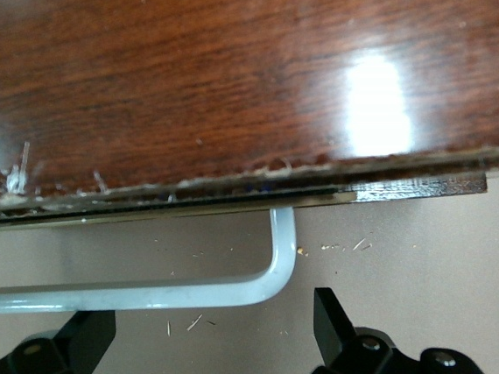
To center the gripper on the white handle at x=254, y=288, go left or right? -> right
